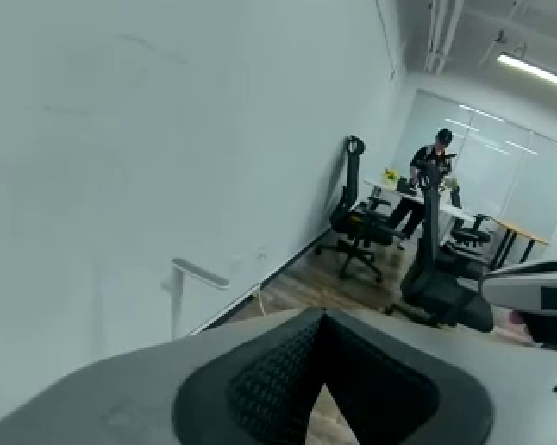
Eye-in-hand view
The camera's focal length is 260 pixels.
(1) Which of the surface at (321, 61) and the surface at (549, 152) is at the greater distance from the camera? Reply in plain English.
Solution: In terms of distance to the camera, between the surface at (321, 61) and the surface at (549, 152) the larger belongs to the surface at (549, 152).
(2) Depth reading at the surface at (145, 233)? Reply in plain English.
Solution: Measured from the camera, the surface at (145, 233) is 2.3 feet away.
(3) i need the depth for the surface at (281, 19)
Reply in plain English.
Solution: The z-distance from the camera to the surface at (281, 19) is 2.4 feet.
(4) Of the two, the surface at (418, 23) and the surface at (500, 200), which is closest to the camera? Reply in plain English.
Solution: Between the surface at (418, 23) and the surface at (500, 200), the lens is nearest to the surface at (418, 23).
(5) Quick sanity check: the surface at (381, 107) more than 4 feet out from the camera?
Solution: Yes
